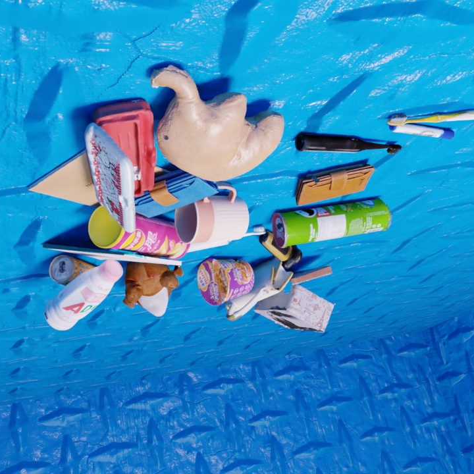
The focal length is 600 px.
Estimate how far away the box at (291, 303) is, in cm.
157.0
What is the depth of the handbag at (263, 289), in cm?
146.7
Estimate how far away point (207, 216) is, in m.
1.002
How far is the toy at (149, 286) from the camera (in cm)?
131.7
